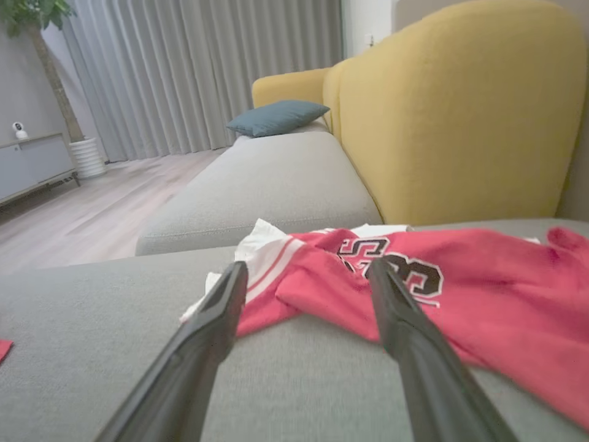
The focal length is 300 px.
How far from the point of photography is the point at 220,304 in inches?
3.41

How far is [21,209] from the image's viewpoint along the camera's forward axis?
2428 mm

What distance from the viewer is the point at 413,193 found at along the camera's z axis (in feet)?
1.829

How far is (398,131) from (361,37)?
2255mm

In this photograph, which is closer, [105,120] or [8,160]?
[8,160]

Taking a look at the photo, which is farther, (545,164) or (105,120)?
(105,120)

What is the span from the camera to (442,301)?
0.899 feet

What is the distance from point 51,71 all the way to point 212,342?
3.889 metres

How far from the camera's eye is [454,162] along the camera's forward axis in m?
0.515

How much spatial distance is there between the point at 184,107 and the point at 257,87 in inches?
49.92

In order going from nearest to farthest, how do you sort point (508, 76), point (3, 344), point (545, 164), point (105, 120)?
1. point (3, 344)
2. point (508, 76)
3. point (545, 164)
4. point (105, 120)

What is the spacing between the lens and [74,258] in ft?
4.644

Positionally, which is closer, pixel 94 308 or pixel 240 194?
pixel 94 308

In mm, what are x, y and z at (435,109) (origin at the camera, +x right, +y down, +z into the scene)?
(226, -178, 491)

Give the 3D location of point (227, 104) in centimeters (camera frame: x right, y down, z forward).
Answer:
(-77.5, -134.6, 363.5)

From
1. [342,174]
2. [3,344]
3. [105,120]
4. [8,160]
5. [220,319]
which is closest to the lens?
[220,319]

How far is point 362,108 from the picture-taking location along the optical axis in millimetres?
868

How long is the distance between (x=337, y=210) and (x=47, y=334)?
1.673ft

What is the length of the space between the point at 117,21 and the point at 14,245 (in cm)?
279.7

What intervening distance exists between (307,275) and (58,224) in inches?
87.20

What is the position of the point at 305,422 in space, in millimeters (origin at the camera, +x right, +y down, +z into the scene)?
(7, 136, 193)

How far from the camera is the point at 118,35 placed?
3381 mm

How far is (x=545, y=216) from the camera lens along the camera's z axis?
0.550 m
